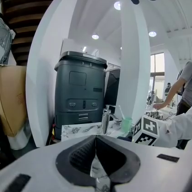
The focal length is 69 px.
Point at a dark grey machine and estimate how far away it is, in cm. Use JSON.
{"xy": [81, 94], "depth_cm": 64.9}
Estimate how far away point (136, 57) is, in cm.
48.0
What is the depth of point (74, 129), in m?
0.340
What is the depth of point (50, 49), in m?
0.597
